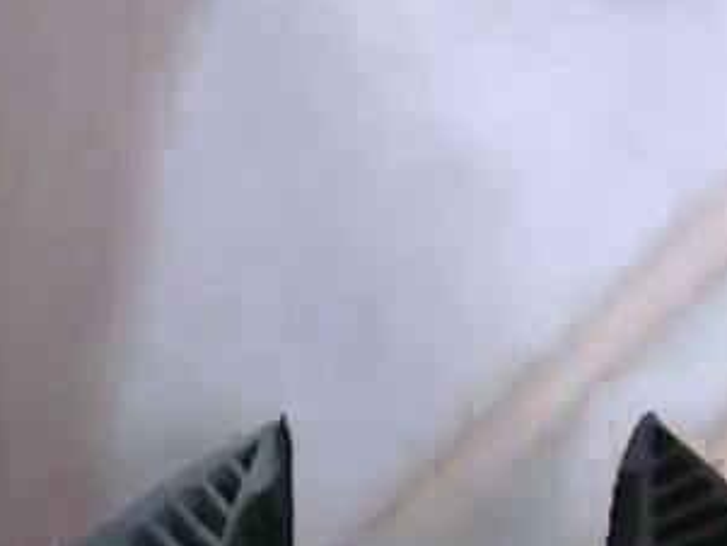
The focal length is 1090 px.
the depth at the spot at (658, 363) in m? 0.147 meters
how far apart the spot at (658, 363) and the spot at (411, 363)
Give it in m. 0.033 meters
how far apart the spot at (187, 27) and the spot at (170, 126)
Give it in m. 0.013 meters
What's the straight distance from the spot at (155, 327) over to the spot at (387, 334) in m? 0.032 meters
